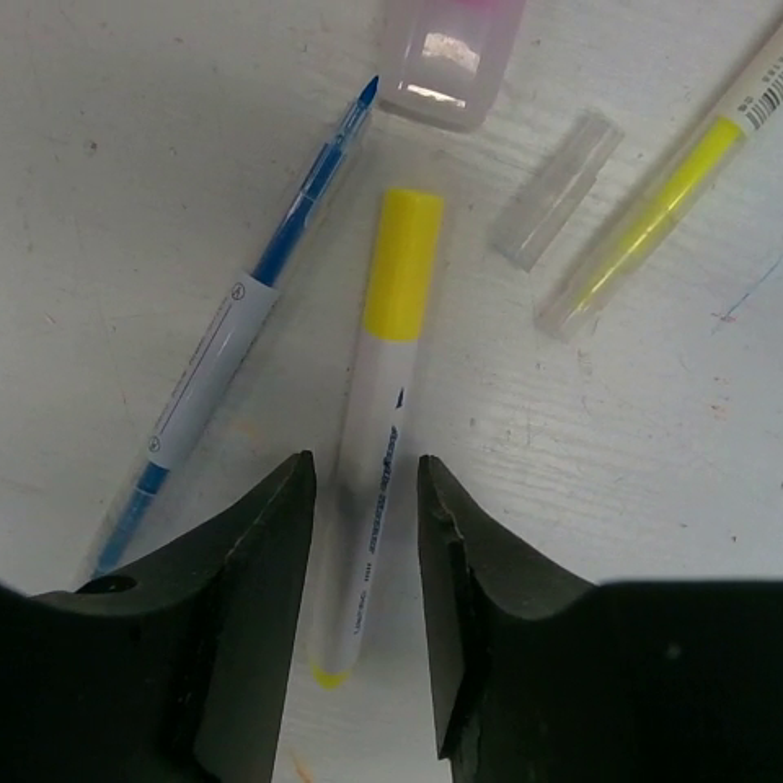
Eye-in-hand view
How far would the fingers have to move in a straight line to touch the thin blue pen?
Options: 24.5 cm | 7.9 cm | 4.5 cm | 13.9 cm
4.5 cm
how far left-right is the yellow cap @ (411,212) relative to the hand
Report lengths in centimeters.
Right: 1.0 cm
Would the yellow cap @ (411,212) remain out ahead of the end effector after it moves 1.9 cm forward?
Options: Yes | No
Yes
